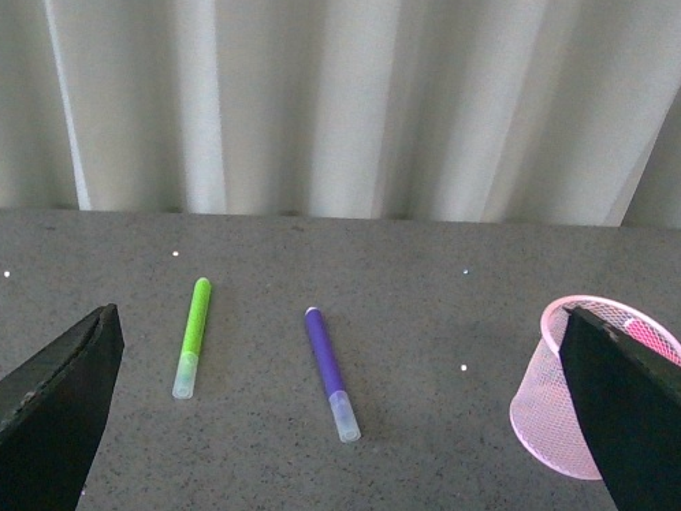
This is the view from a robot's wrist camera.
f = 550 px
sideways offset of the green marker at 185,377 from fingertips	Left by 9.0 centimetres
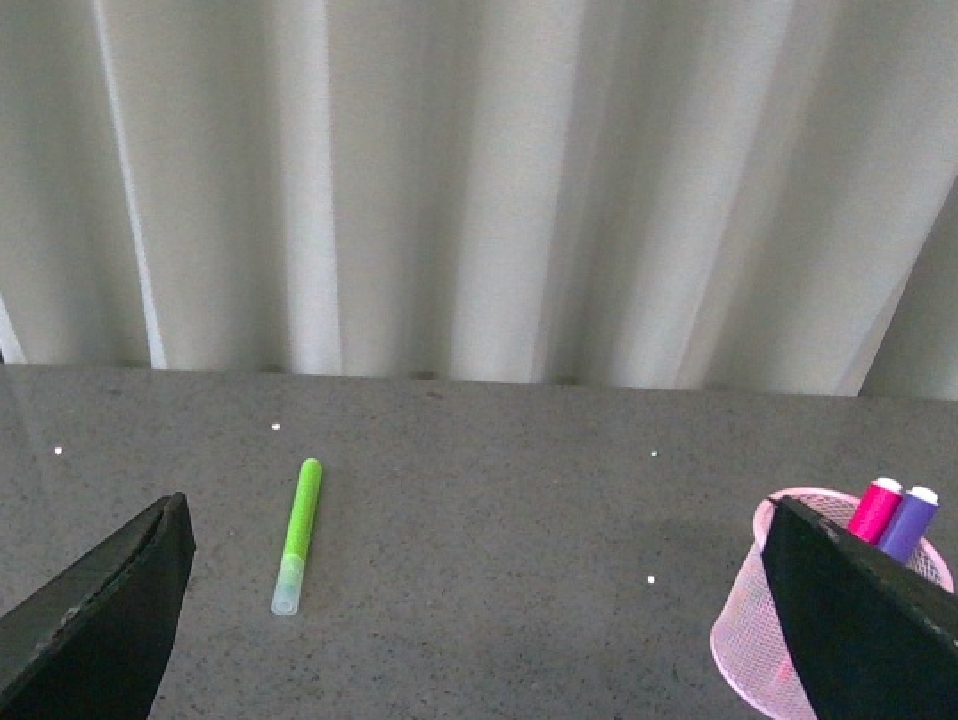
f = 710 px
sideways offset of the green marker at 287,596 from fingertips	Left by 8.2 centimetres
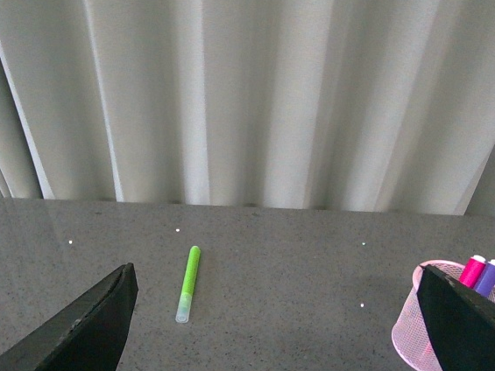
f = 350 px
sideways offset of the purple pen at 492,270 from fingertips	Right by 22.8 centimetres
